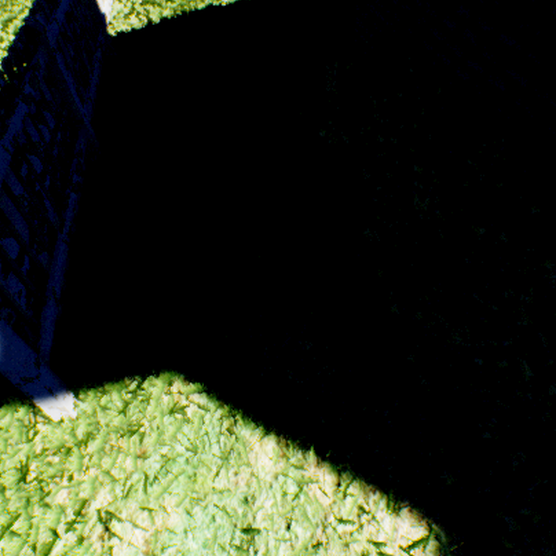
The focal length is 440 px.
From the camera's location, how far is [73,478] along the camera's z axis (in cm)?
244

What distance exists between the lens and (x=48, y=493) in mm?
2366

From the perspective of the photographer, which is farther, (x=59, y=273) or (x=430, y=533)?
(x=59, y=273)

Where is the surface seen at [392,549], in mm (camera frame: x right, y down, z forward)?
(512, 1256, 2236)

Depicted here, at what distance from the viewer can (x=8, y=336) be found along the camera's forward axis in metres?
2.04

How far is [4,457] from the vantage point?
2.54m

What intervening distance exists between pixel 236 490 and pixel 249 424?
1.14 feet

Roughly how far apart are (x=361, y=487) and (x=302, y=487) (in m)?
0.32

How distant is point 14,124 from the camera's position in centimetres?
257

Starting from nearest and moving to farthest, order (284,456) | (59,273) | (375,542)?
(375,542), (284,456), (59,273)

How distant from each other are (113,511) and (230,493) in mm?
640

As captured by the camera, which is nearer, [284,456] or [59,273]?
[284,456]

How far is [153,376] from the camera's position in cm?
274

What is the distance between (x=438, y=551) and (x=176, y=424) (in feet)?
4.52

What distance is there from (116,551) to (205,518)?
0.48 meters

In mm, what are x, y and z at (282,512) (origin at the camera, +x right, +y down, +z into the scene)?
(2, 1161, 2316)

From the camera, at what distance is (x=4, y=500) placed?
2364 millimetres

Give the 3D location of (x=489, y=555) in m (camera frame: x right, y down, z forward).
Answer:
(0.86, 1.15, 2.06)

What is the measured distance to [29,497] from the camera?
2.42 m

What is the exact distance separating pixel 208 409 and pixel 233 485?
1.37 ft

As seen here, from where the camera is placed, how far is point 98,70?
16.2ft

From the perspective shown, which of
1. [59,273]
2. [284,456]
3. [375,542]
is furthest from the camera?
[59,273]
